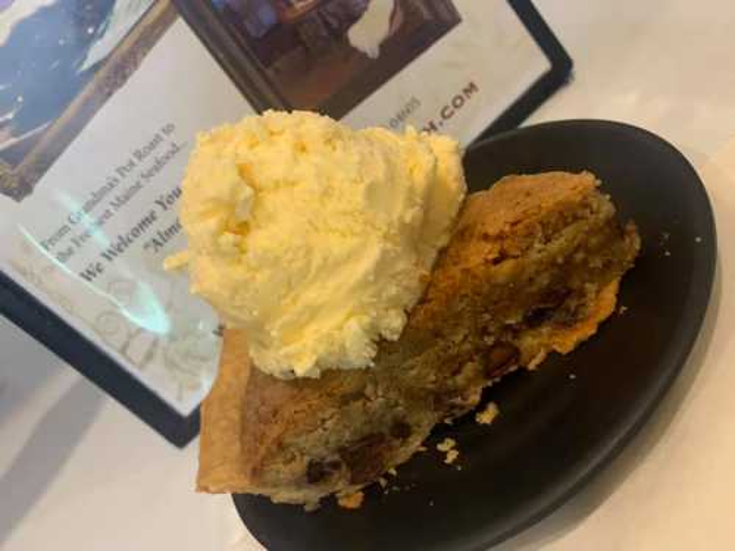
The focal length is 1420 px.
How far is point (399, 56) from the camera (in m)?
0.43
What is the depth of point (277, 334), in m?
0.34
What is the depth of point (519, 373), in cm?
36.2
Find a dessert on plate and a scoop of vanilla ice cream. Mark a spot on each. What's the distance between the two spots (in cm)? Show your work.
Dessert on plate: at (377, 294), depth ≈ 33.8 cm
Scoop of vanilla ice cream: at (315, 232), depth ≈ 33.6 cm
Difference in the image plane ≈ 2.1 cm
Depth difference = 33.8 − 33.6 = 0.2 cm
Straight-line distance = √(difference in the image plane² + depth difference²) = √(2.1² + 0.2²) = 2.1 cm
